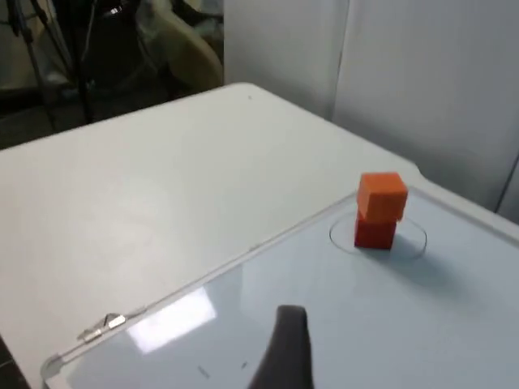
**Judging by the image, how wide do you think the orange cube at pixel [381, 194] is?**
64 mm

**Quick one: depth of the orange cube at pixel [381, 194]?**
616 mm

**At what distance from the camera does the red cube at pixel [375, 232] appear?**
657 mm

